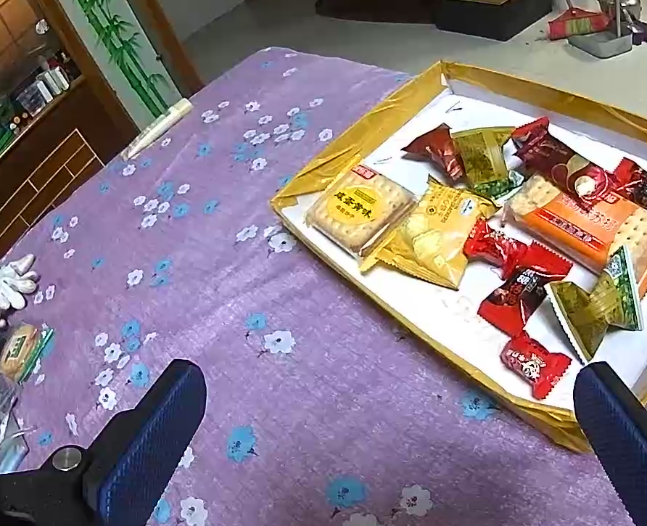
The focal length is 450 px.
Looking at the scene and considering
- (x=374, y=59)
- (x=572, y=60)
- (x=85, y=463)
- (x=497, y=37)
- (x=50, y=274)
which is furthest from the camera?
(x=374, y=59)

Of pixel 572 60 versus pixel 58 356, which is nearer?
pixel 58 356

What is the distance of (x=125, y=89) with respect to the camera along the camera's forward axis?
4.188ft

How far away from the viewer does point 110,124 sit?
117.8cm

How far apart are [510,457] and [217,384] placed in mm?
221

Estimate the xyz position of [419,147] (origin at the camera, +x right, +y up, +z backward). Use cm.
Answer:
(8.3, 10.0, -37.3)

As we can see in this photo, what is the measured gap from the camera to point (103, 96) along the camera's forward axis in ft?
3.68

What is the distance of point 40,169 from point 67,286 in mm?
779

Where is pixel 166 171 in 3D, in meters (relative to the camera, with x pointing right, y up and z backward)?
(-0.223, 0.123, -0.591)

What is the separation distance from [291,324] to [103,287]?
0.27 meters

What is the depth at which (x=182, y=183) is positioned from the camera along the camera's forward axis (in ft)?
1.83

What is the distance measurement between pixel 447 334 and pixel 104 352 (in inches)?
13.19

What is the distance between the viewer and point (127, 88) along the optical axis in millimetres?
1277

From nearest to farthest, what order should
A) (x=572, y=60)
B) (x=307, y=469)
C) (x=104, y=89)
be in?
(x=307, y=469), (x=104, y=89), (x=572, y=60)

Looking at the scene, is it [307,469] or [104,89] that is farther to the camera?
[104,89]

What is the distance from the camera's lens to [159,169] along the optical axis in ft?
1.97

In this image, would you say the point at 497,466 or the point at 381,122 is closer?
the point at 497,466

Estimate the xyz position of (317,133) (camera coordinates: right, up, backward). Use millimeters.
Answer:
(-9, 147, -495)

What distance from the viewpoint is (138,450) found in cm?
8.0

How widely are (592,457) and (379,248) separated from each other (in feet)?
0.70

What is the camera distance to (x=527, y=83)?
0.34 meters

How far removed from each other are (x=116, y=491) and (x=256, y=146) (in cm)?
50.0

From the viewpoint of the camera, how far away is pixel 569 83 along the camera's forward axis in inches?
60.02
